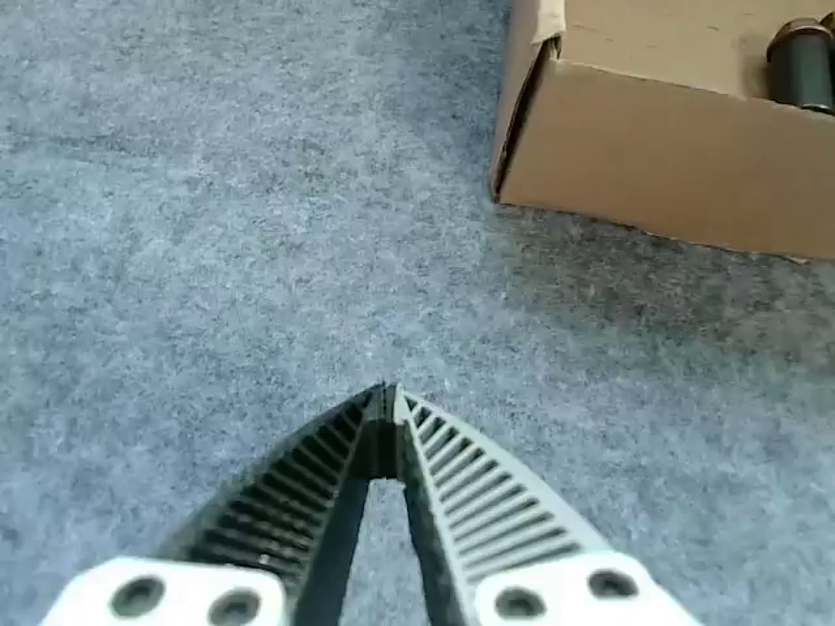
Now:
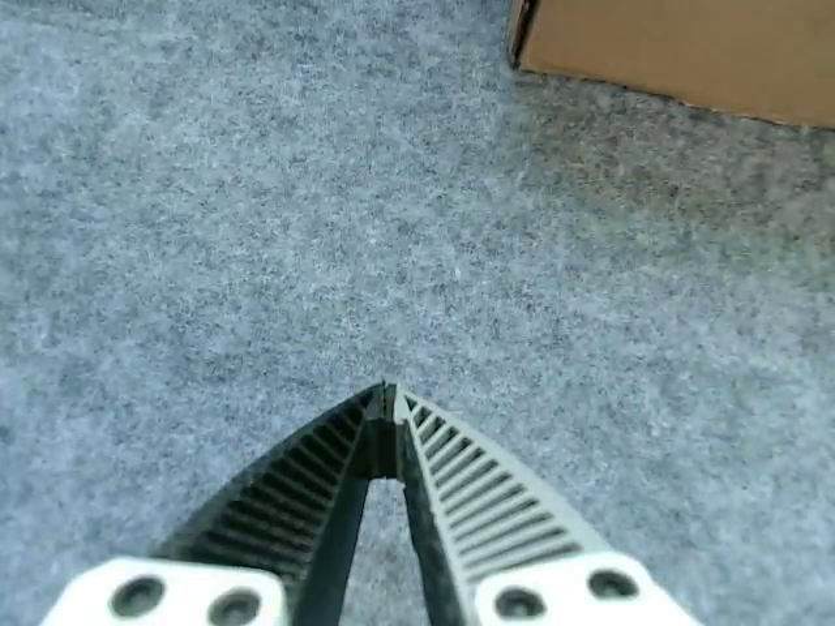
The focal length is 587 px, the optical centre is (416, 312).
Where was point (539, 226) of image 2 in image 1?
[520, 341]
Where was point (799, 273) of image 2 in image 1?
[758, 384]
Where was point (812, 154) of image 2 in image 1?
[761, 277]
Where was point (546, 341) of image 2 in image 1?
[529, 447]
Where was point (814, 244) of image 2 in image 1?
[770, 358]
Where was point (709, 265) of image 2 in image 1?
[675, 377]
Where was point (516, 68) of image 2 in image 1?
[497, 201]
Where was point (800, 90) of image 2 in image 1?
[747, 223]
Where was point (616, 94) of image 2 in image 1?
[585, 224]
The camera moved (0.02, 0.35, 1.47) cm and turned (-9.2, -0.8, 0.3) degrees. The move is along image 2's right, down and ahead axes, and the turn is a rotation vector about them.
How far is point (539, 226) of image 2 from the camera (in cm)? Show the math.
Same point in image 1: (520, 341)
Lens distortion: small
With the camera's turn undone = (520, 341) rotated by (9.2, 0.8, -0.3) degrees = (529, 246)
Disparity in y = 246 - 226 = 20 px
Pixels from centre = 246 - 312 = -66 px
Depth = (focal length · move down - pixels from centre · move ahead) / disparity = (587 · 0.35 - (-66) · 1.47) / 20 = (205.45 - (-97.02)) / 20 = 302.47 / 20 = 15.1 cm
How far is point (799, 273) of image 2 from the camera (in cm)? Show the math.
Same point in image 1: (758, 384)
Lens distortion: small
With the camera's turn undone = (758, 384) rotated by (9.2, 0.8, -0.3) degrees = (767, 288)
Disparity in x = 767 - 799 = -32 px
Pixels from centre = 767 - 416 = 351 px
Depth = (focal length · move right - pixels from centre · move ahead) / disparity = (587 · 0.02 - 351 · 1.47) / (-32) = (11.74 - 515.97) / (-32) = -504.23 / (-32) = 15.8 cm
